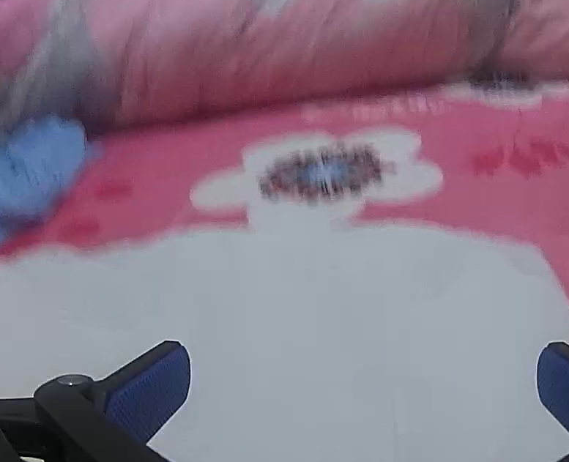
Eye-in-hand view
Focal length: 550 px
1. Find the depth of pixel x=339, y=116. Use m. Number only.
0.701
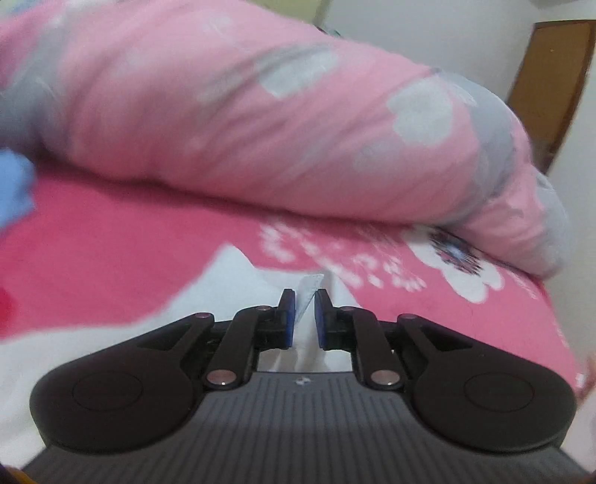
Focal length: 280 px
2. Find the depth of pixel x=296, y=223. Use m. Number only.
0.316
